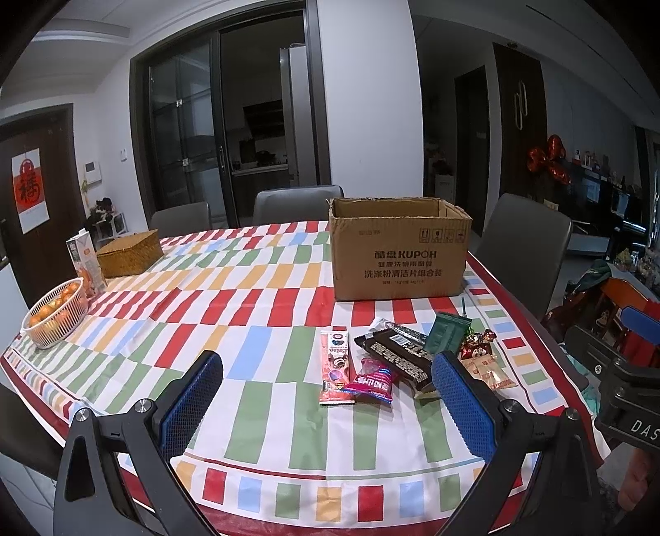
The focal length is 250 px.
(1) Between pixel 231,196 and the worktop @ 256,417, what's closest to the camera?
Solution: the worktop @ 256,417
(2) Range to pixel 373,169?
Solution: 146.8 centimetres
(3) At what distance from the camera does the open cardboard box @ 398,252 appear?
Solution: 38.7 centimetres
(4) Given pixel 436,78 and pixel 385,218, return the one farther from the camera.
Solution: pixel 436,78
